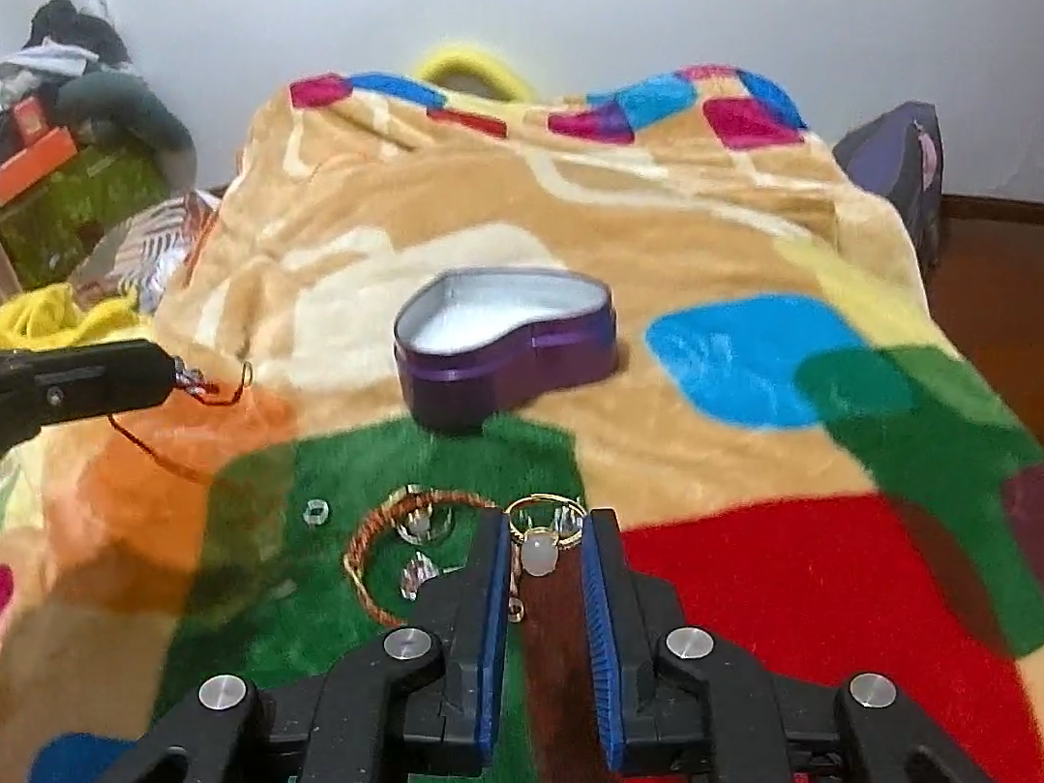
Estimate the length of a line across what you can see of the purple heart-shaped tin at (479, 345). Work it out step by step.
Actual size ~ 9.5 cm
Edge pixels: (397, 362), (615, 319)
Size in the image = sqrt((615 - 397)**2 + (362 - 319)**2) = 222 px
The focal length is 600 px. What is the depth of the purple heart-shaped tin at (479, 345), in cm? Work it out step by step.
Depth = focal length * actual size / size in the image = 600 * 9.5 / 222 = 25.7 cm
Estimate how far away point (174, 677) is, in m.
0.15
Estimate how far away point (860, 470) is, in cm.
19.5
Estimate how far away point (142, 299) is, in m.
0.68
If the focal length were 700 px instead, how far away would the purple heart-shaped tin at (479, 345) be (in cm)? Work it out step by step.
Depth = focal length * actual size / size in the image = 700 * 9.5 / 222 = 30.0 cm
